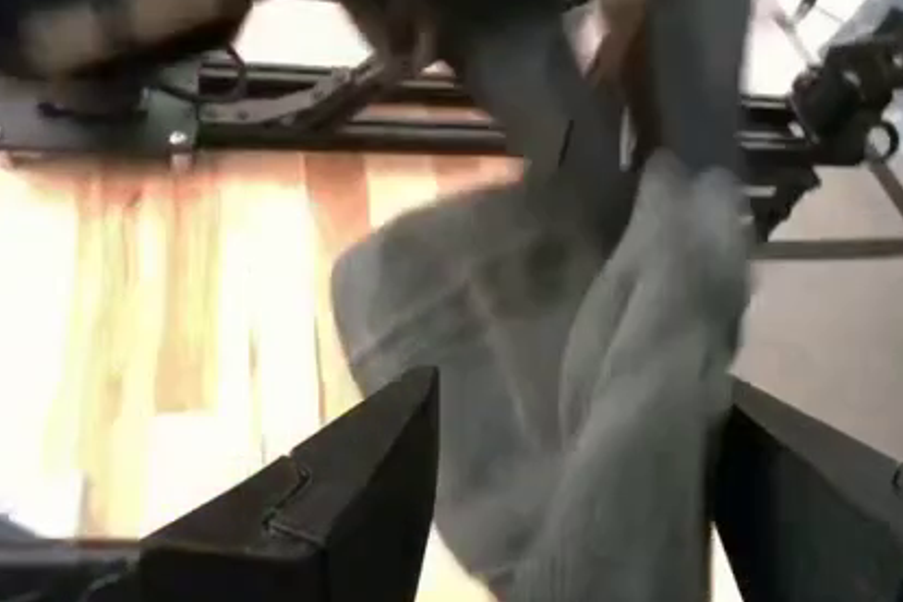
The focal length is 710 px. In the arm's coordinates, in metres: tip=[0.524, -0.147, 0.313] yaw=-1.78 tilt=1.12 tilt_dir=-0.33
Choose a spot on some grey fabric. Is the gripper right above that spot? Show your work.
Grey fabric: at (576, 522)
Going straight down, the gripper lands at: (576, 415)
Error right in the image ~ -0.004 m
Error up in the image ~ -0.022 m
Image right, in the arm's axes = (cos(yaw), sin(yaw)) = (cos(-1.78), sin(-1.78)) = (-0.208, -0.978)
Image up, in the arm's axes = (-sin(yaw), cos(yaw)) = (0.978, -0.208)
Move = error right * image right + error up * image up = -0.004 * (-0.208, -0.978) + (-0.022) * (0.978, -0.208) = (-0.021, 0.008) m
Target = tip + move = (0.524, -0.147) + (-0.021, 0.008) = (0.503, -0.139) m
Distance to move = sqrt((-0.021)**2 + 0.008**2) = 0.022 m
Lined up (within 0.02 m)? 0.022 >= 0.02, so no
